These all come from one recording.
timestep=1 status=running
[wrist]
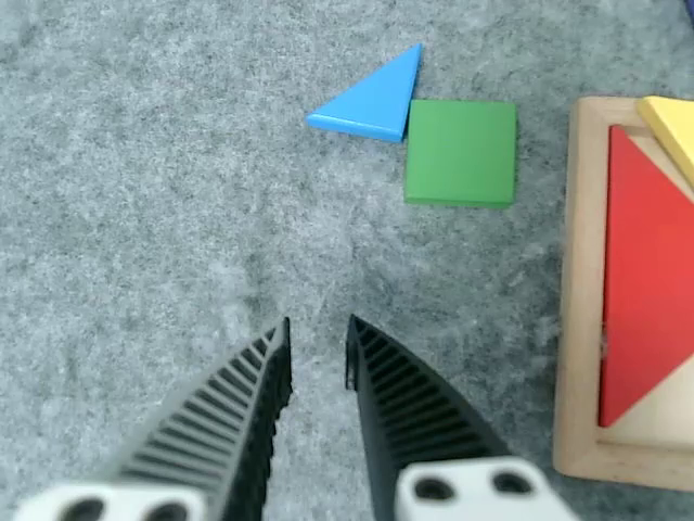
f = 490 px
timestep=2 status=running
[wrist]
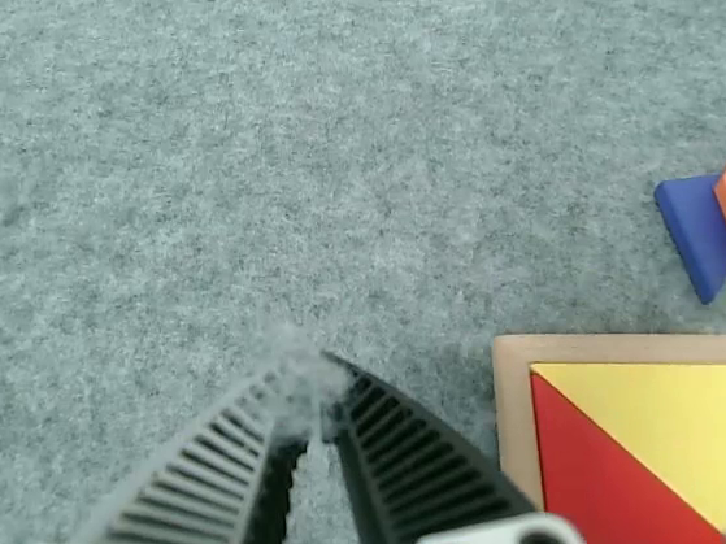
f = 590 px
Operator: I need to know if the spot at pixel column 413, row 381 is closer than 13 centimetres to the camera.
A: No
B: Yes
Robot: A
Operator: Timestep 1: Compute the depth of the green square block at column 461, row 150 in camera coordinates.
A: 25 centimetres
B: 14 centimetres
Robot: B
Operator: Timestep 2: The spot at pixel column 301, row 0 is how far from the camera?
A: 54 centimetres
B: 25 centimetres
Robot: B
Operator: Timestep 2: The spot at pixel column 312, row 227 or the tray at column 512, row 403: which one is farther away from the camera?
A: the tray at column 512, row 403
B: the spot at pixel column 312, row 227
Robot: B
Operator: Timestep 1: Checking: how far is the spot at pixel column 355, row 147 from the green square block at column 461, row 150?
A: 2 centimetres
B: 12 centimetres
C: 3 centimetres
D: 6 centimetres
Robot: C
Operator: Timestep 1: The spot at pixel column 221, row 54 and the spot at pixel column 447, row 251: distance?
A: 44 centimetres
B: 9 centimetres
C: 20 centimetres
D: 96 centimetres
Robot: B
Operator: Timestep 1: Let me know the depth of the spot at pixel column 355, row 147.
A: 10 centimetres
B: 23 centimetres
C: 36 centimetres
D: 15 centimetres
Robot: D
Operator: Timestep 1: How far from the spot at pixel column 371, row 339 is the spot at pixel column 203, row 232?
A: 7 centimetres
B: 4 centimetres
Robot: A
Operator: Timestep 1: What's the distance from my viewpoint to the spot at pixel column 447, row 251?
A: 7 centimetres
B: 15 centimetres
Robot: B
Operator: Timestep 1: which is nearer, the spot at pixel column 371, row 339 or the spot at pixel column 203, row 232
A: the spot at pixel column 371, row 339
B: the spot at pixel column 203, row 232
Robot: A
